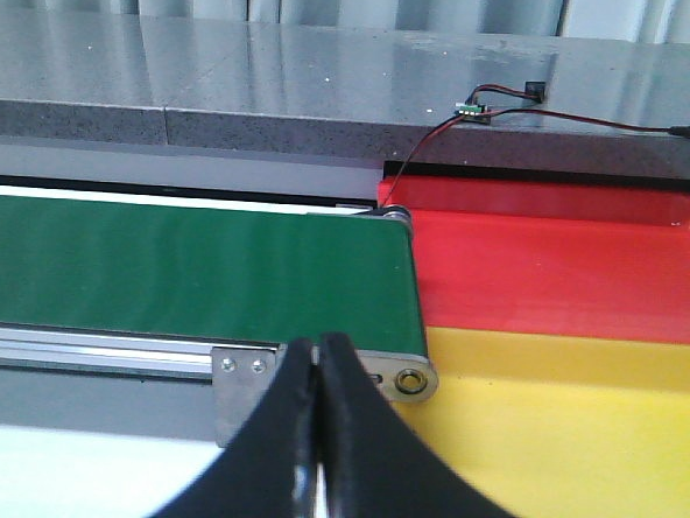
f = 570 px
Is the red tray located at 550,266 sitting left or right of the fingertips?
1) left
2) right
2) right
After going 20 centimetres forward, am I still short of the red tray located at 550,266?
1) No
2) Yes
2) Yes
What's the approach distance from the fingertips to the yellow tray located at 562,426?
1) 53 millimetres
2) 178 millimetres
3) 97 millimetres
2) 178 millimetres
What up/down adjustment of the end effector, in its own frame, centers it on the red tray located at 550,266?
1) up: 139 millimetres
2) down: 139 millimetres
2) down: 139 millimetres
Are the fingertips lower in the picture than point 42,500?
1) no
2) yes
1) no
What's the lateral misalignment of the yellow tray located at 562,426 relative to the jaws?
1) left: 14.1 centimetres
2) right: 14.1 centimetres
2) right: 14.1 centimetres
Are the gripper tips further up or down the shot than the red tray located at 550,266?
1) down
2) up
1) down
